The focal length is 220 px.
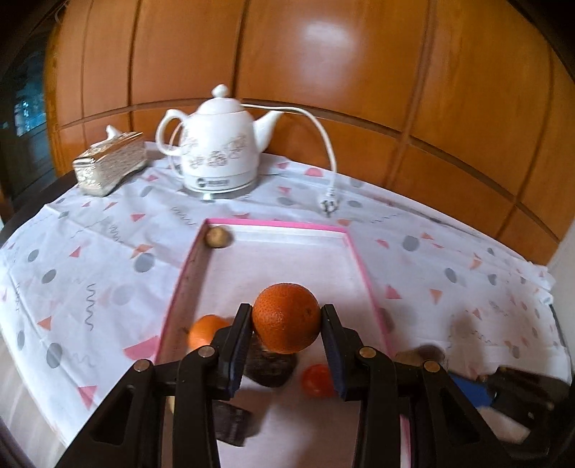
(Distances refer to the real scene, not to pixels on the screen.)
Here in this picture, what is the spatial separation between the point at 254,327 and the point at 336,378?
53mm

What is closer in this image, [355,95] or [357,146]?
[355,95]

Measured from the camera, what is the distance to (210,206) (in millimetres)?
344

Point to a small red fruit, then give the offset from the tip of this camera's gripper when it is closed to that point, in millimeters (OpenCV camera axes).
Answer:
(318, 380), offset (25, 62, 14)

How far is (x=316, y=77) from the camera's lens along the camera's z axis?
1.120 ft

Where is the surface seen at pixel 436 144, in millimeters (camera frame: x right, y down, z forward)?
(326, -229, 350)

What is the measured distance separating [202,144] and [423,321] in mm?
407

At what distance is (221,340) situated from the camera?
92 mm

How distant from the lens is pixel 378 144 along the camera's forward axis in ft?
1.307

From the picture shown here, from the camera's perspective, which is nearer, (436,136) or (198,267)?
(198,267)

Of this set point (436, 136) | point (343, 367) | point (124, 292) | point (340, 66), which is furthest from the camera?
point (436, 136)

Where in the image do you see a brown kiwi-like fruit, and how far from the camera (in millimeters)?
(217,237), 257 millimeters

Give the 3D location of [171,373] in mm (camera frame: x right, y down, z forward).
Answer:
(-45, 49, 70)

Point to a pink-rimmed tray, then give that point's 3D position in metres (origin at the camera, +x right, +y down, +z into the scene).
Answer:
(351,252), at (0.086, 0.002, 0.275)

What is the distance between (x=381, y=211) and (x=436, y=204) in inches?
6.94

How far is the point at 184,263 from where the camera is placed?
0.675 feet

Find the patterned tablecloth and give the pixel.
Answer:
(90, 274)

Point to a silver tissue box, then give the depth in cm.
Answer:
[110, 163], 33.7 cm

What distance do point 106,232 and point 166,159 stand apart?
0.970 feet

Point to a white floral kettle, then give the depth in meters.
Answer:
(219, 144), 0.308 meters

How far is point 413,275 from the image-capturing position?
11.41 inches

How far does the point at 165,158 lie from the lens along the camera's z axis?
0.482 m

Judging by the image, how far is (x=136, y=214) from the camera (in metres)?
0.308
